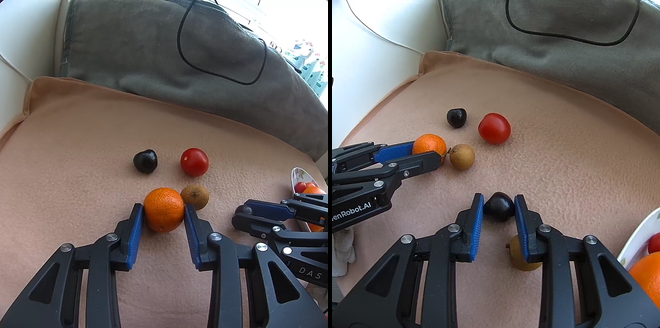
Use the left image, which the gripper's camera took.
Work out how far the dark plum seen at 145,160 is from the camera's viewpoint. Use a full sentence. The dark plum seen at 145,160 is at a depth of 15.3 cm.
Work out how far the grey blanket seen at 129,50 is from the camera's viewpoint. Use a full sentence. The grey blanket seen at 129,50 is at a depth of 19.4 cm.
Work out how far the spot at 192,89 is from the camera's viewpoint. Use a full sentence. The spot at 192,89 is at a depth of 23.2 cm.
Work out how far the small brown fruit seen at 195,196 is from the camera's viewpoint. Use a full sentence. The small brown fruit seen at 195,196 is at a depth of 13.5 cm.
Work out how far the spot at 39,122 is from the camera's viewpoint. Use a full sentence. The spot at 39,122 is at a depth of 16.0 cm.
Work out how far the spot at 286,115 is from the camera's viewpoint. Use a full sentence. The spot at 286,115 is at a depth of 25.7 cm.
